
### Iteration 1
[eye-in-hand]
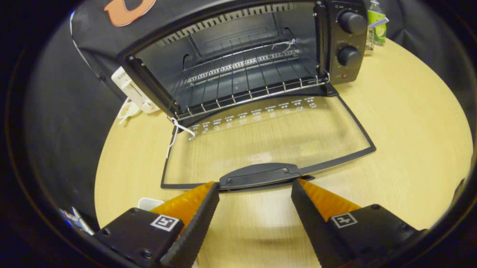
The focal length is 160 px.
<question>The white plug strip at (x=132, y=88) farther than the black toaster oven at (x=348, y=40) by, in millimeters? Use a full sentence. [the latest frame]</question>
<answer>The white plug strip at (x=132, y=88) sits deeper in the scene than the black toaster oven at (x=348, y=40), by 151 mm.</answer>
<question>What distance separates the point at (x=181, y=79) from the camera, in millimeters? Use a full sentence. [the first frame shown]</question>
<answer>The depth of the point at (x=181, y=79) is 274 mm.</answer>

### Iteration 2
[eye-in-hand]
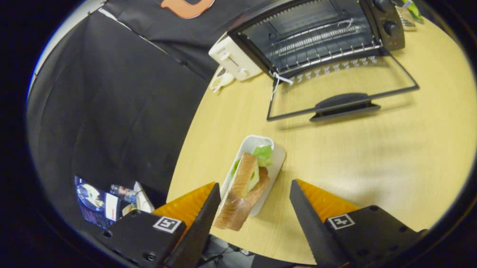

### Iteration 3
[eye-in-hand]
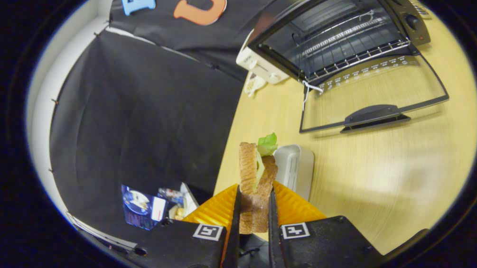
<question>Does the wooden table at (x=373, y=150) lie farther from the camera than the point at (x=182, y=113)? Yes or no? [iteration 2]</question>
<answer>No.</answer>
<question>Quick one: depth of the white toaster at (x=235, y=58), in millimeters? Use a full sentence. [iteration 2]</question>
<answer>The depth of the white toaster at (x=235, y=58) is 383 mm.</answer>

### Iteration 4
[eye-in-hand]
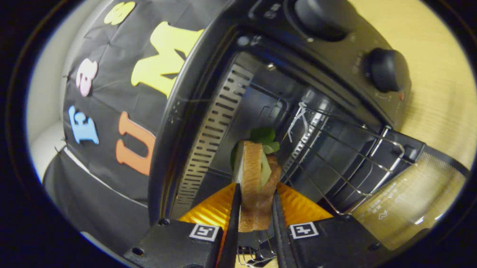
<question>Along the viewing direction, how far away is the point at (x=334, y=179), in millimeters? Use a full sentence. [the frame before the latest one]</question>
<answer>The distance from the camera to the point at (x=334, y=179) is 217 mm.</answer>
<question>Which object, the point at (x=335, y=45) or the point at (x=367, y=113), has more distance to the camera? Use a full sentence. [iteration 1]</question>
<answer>Between the point at (x=335, y=45) and the point at (x=367, y=113), the one lying at greater depth is the point at (x=367, y=113).</answer>
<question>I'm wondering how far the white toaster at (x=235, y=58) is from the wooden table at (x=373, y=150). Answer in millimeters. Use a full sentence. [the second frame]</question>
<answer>Measured in 3D, the distance from the wooden table at (x=373, y=150) to the white toaster at (x=235, y=58) is 407 mm.</answer>
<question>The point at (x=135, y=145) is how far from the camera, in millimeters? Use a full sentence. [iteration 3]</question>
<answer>The camera is separated from the point at (x=135, y=145) by 815 mm.</answer>
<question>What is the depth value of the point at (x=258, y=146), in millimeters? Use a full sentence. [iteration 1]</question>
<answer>The point at (x=258, y=146) has a depth from the camera of 222 mm.</answer>
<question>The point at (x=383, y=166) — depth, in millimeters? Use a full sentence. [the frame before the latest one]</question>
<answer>The camera is separated from the point at (x=383, y=166) by 146 mm.</answer>
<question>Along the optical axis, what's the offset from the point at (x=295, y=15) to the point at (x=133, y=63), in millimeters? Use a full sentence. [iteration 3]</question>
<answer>Behind the point at (x=295, y=15), at a greater camera distance, sits the point at (x=133, y=63), by 570 mm.</answer>
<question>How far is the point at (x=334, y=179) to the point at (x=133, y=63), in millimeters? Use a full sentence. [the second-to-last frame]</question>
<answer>Going straight from the point at (x=334, y=179) to the point at (x=133, y=63) covers 1145 mm.</answer>
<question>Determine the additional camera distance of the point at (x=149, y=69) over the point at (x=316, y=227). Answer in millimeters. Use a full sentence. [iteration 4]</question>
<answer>The distance from the camera to the point at (x=149, y=69) exceeds that to the point at (x=316, y=227) by 539 mm.</answer>
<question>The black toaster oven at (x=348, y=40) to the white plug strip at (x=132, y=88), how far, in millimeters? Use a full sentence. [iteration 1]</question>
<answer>The segment joining the black toaster oven at (x=348, y=40) and the white plug strip at (x=132, y=88) has a length of 411 mm.</answer>
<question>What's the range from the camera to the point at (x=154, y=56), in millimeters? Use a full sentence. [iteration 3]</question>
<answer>The point at (x=154, y=56) is at a depth of 775 mm.</answer>
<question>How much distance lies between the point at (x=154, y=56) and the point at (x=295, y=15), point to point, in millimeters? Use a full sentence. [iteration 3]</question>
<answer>Measured point to point, the point at (x=154, y=56) and the point at (x=295, y=15) are 958 mm apart.</answer>
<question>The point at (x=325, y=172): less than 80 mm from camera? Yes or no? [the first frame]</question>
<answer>No.</answer>
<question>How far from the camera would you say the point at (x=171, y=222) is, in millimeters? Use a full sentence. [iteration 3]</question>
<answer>The scene depth at the point at (x=171, y=222) is 69 mm.</answer>
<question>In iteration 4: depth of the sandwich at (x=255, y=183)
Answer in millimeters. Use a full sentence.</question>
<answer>Measured from the camera, the sandwich at (x=255, y=183) is 125 mm away.</answer>
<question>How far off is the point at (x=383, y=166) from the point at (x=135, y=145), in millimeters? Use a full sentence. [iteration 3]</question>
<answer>Measured in 3D, the distance from the point at (x=135, y=145) to the point at (x=383, y=166) is 1080 mm.</answer>
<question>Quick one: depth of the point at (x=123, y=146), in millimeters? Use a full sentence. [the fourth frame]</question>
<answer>The depth of the point at (x=123, y=146) is 732 mm.</answer>
